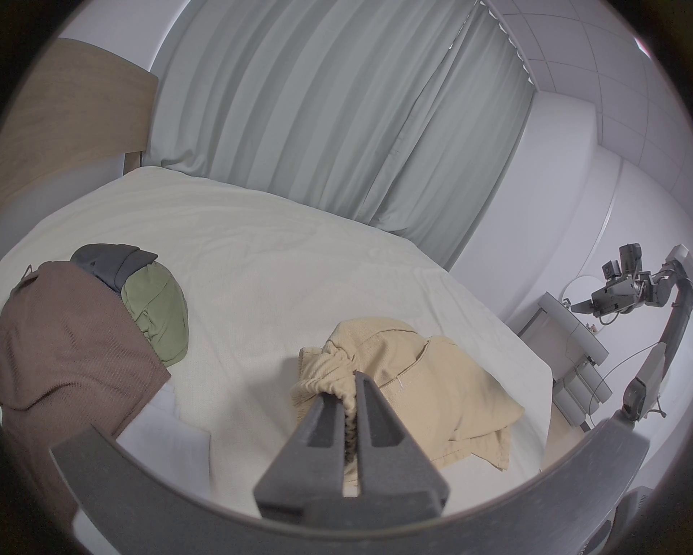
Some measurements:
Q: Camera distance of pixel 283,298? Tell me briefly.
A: Estimated at 33.3 centimeters.
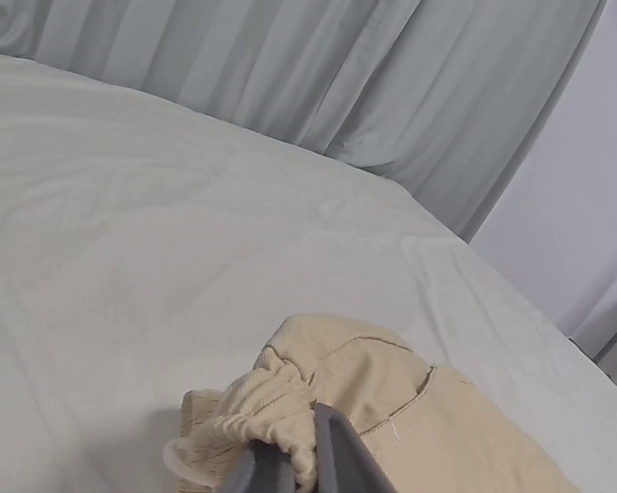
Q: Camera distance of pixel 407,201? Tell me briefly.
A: Estimated at 139.2 centimeters.
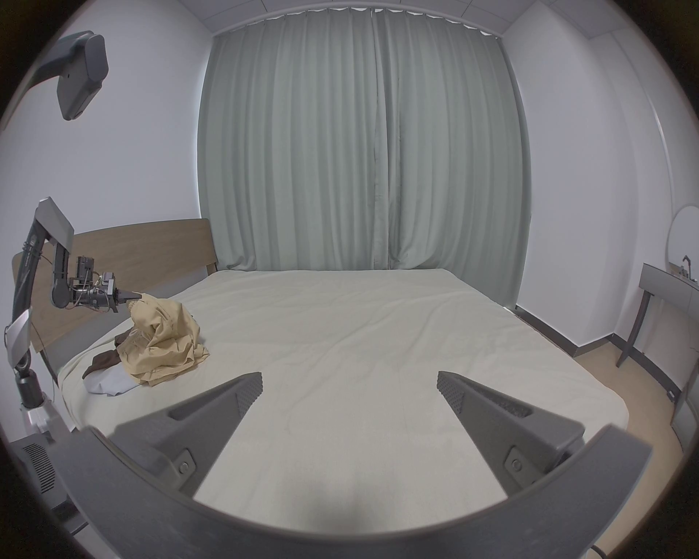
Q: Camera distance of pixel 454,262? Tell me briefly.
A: Estimated at 142.0 centimeters.
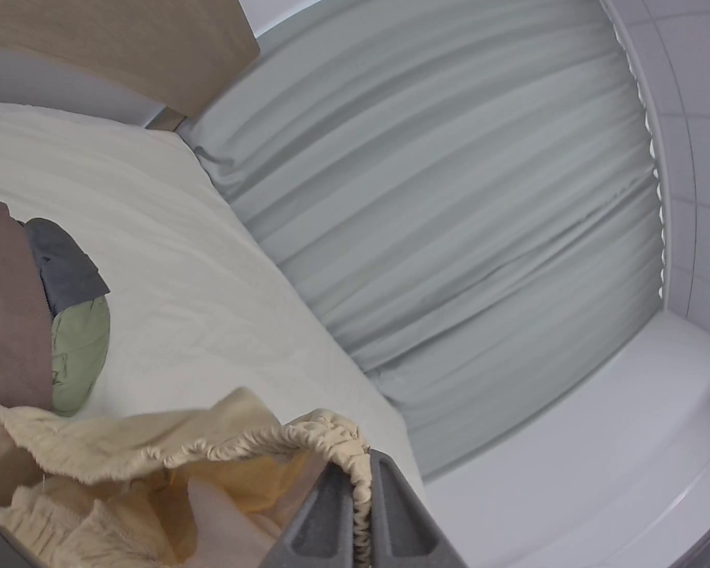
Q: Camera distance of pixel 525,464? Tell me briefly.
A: Estimated at 147.8 centimeters.
